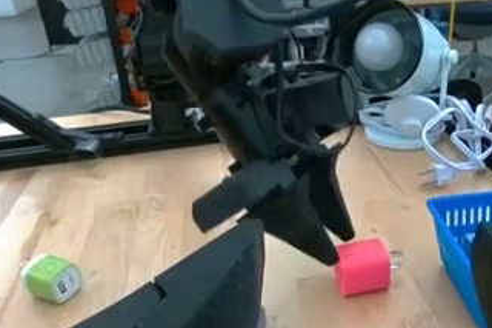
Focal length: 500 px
Question: If the gripper fingers can only open to 0.02 m, is the pink block at 362,267 narrow enough to fit between them? Write 1 for yes and 0 for no.
Answer: 0

Question: Identify the direction, left or right, in which the pink block at 362,267 must move to be horizontally centred in the picture.
Answer: Left

